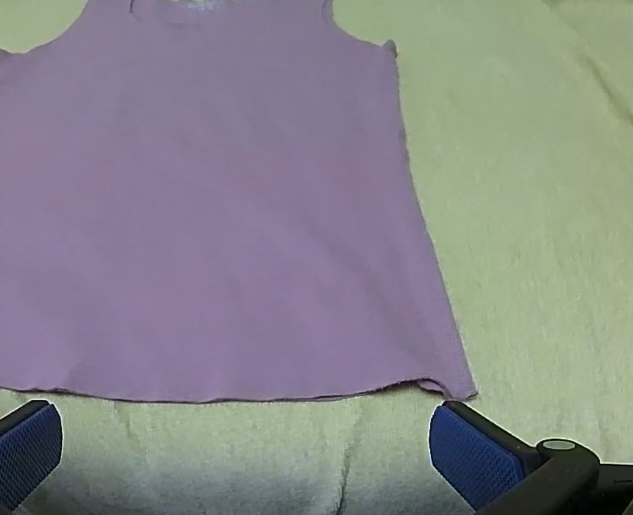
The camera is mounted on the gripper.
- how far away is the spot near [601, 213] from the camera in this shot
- 371 mm
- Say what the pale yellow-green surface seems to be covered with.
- Soft woven fabric
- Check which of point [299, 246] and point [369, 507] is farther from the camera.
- point [299, 246]
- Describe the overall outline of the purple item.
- Sleeveless top, flaring towards the hem
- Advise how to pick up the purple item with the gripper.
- Pinch a bottom corner gently between the fingers and lift slowly so that it doesn't snag or bunch up.
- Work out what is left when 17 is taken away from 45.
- Taking 17 away from 45 leaves 28.
